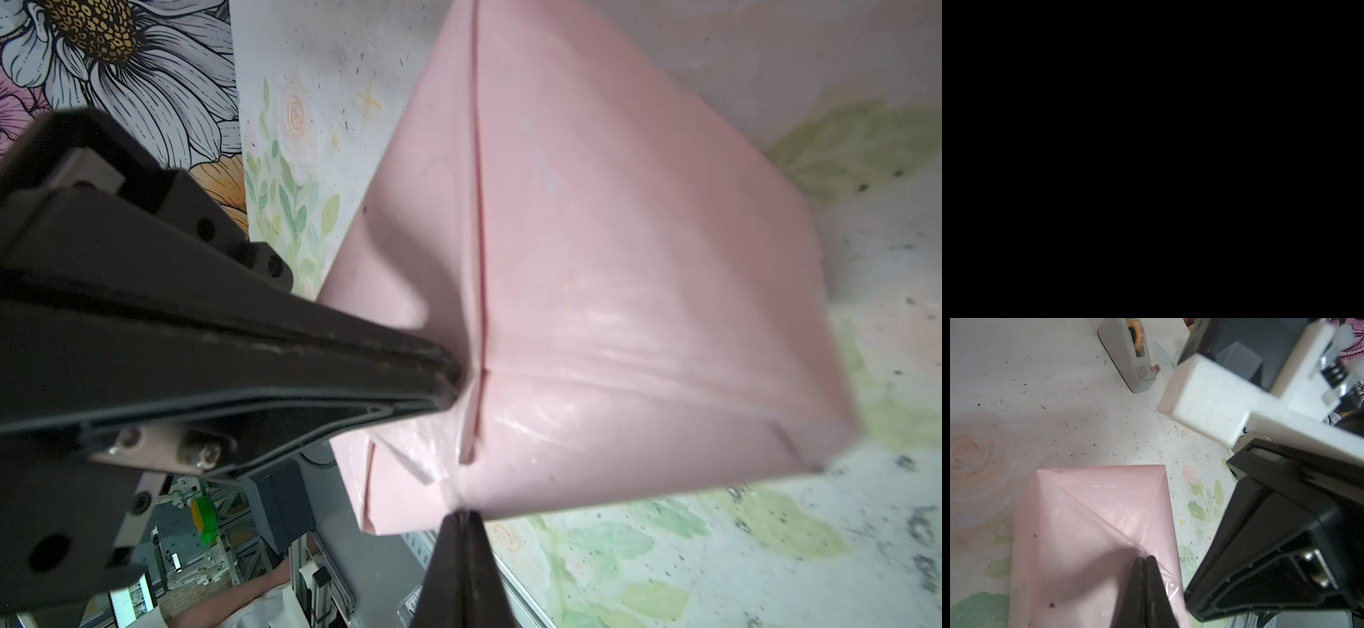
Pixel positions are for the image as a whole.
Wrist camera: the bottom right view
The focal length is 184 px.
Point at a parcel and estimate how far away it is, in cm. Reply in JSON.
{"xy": [1088, 533], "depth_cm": 8.6}
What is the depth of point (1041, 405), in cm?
22.3
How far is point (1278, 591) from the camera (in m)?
0.101
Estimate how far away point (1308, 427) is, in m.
0.068
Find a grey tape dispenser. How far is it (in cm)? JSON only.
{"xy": [1129, 355], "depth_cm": 29.2}
